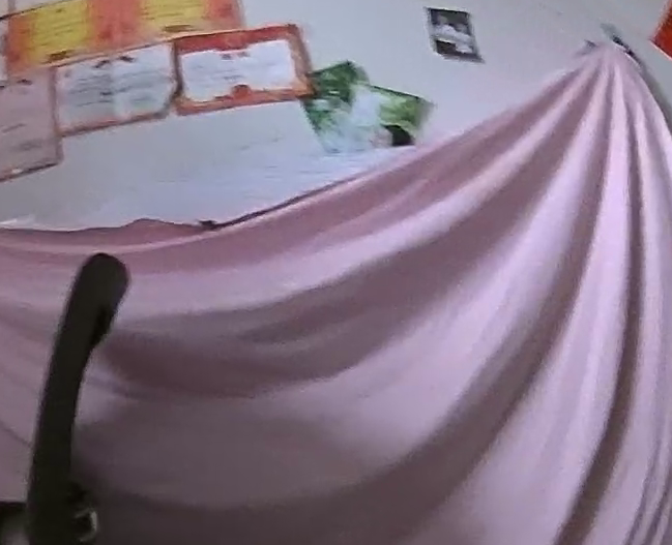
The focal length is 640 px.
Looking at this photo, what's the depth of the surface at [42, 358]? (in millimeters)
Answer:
1031 millimeters
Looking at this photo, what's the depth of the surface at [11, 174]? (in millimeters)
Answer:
1216 millimeters
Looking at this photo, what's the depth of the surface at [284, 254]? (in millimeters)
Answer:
1139 millimeters
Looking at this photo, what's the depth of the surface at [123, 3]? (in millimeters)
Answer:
1368 millimeters
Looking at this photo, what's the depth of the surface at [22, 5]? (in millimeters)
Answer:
1363 millimeters
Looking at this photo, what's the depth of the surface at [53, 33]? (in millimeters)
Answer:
1335 millimeters
